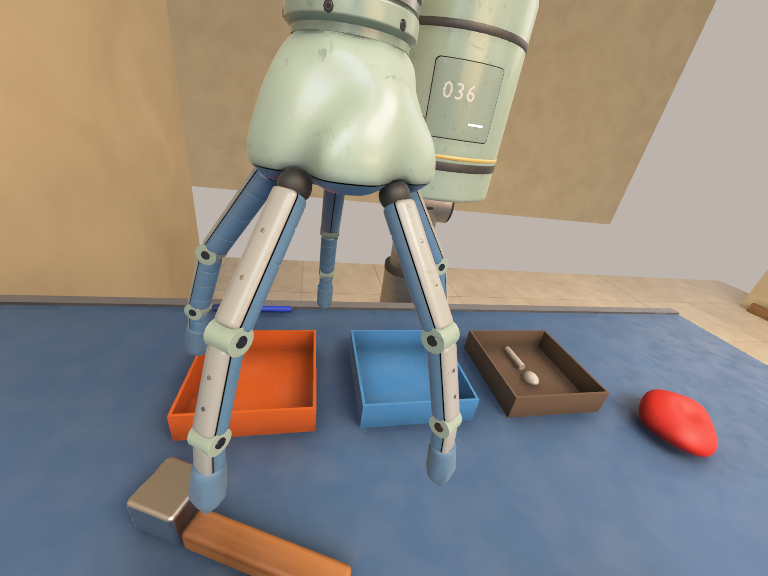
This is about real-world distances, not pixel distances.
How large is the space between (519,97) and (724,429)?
5.26m

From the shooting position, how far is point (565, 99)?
15.452 feet

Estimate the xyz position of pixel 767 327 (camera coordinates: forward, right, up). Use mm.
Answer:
(2837, 3377, -348)

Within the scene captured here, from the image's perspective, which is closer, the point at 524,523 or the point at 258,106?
the point at 258,106

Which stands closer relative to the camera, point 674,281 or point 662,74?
point 674,281

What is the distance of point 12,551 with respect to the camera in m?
0.23

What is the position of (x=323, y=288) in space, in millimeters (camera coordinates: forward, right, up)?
(309, -58, 0)

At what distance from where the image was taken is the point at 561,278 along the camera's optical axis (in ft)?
10.51

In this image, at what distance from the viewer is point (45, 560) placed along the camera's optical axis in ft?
0.77

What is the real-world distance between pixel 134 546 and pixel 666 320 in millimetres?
962

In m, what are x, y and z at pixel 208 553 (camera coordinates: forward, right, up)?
(0.241, -0.131, -0.198)

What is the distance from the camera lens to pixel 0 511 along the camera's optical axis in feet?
0.84

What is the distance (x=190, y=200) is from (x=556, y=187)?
5463 mm

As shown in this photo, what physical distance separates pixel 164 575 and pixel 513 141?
18.495 feet

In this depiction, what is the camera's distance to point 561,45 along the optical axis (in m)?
4.36

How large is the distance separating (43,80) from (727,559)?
146.4 centimetres

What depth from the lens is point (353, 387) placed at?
1.379 ft

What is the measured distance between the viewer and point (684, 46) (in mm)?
4659

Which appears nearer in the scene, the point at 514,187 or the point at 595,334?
the point at 595,334

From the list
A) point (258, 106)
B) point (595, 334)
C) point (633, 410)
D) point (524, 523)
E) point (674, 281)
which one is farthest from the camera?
point (674, 281)

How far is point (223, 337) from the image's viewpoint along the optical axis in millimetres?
128

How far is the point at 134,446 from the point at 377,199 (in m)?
4.84

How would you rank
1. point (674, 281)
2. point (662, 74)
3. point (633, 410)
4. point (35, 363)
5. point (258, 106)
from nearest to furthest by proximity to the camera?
point (258, 106), point (35, 363), point (633, 410), point (674, 281), point (662, 74)
